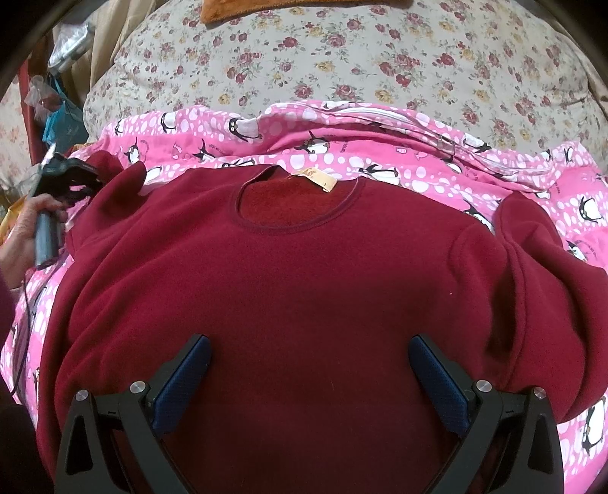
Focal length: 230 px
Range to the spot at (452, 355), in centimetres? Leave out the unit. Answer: 9.3
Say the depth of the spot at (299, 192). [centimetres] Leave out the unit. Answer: 20.5
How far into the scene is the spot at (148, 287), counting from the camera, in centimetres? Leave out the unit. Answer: 13.9
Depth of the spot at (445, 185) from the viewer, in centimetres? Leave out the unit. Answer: 22.6
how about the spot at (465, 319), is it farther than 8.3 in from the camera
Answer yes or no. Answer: no
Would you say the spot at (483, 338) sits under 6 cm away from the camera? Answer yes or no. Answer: no
